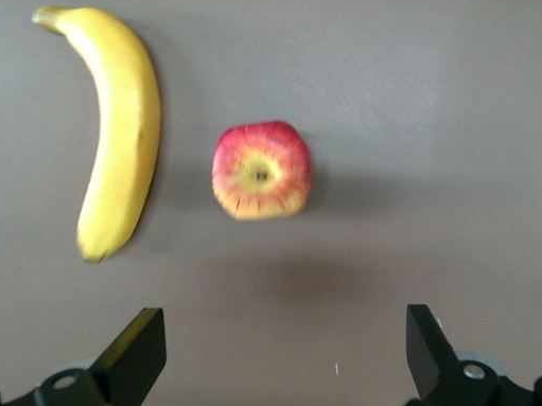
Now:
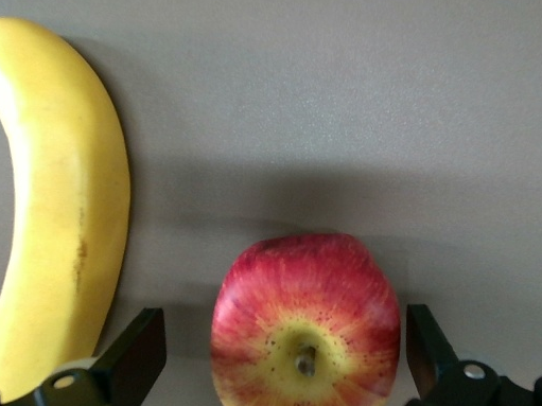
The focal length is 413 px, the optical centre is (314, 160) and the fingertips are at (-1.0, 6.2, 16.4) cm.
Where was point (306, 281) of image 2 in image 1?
[258, 134]
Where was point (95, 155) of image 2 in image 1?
[144, 83]
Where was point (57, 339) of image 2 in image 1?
[128, 186]
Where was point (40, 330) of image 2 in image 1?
[119, 179]
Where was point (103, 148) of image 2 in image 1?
[147, 80]
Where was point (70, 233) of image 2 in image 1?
[133, 126]
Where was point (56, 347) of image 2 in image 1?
[128, 190]
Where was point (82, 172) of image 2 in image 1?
[137, 92]
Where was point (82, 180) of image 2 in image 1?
[138, 97]
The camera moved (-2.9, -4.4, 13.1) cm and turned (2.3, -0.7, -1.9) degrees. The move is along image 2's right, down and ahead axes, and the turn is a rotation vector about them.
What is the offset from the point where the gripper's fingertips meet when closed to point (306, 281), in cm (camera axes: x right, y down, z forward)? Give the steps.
Match in image 1: (258, 134)
Lens distortion: small
Corrected for the turn = (258, 134) rotated by (-2.3, 0.7, 1.9) degrees = (264, 149)
Disparity in y = 149 - 281 = -132 px
Pixels from centre = 149 - 160 = -11 px
Depth = (focal length · move down - pixels from centre · move ahead) / disparity = (413 · (-4.4) - (-11) · 13.1) / (-132) = (-1817.2 - (-144.1)) / (-132) = -1673.1 / (-132) = 12.7 cm
Right of the camera = (x - centre x) · depth / focal length = (306 - 314) · 12.7 / 413 = -0.2 cm
Down from the camera = (y - centre y) · depth / focal length = (281 - 160) · 12.7 / 413 = 3.7 cm
From the fingertips = (right, down, depth) - fingertips = (-0.2, 3.7, 12.7) - (-1.0, 6.2, 16.4) = (0.8, -2.5, -3.7) cm
Between the fingers? no
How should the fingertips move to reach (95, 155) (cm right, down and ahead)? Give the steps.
Match in image 1: (144, 83)
Lens distortion: small
Corrected for the turn = (144, 83) rotated by (-2.3, 0.7, 1.9) degrees = (153, 95)
Disparity in y = 95 - 155 = -60 px
Pixels from centre = 95 - 160 = -65 px
Depth = (focal length · move down - pixels from centre · move ahead) / disparity = (413 · (-4.4) - (-65) · 13.1) / (-60) = (-1817.2 - (-851.5)) / (-60) = -965.7 / (-60) = 16.1 cm
Right of the camera = (x - centre x) · depth / focal length = (95 - 314) · 16.1 / 413 = -8.5 cm
Down from the camera = (y - centre y) · depth / focal length = (155 - 160) · 16.1 / 413 = -0.2 cm
From the fingertips = (right, down, depth) - fingertips = (-8.5, -0.2, 16.1) - (-1.0, 6.2, 16.4) = (-7.5, -6.4, -0.3) cm
Between the fingers? no
